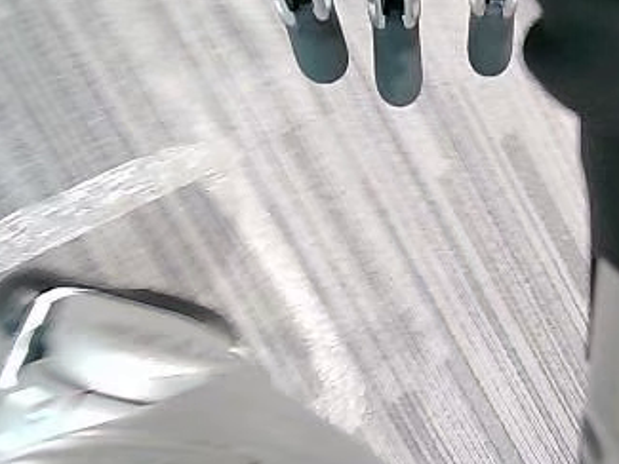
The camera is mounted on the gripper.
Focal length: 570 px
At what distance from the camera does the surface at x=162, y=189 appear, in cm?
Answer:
55.4 cm
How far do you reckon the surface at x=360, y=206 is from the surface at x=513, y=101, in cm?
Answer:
21.7 cm
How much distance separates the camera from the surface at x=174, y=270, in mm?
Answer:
556 mm
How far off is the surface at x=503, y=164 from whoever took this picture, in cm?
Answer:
61.1 cm
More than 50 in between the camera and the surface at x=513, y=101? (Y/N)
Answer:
N
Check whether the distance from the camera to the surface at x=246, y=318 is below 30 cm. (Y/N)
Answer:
N
